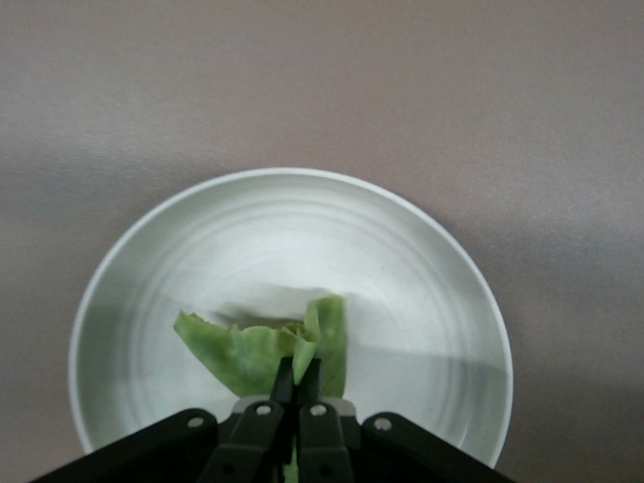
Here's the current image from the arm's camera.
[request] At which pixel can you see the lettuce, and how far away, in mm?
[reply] [263, 348], 162 mm
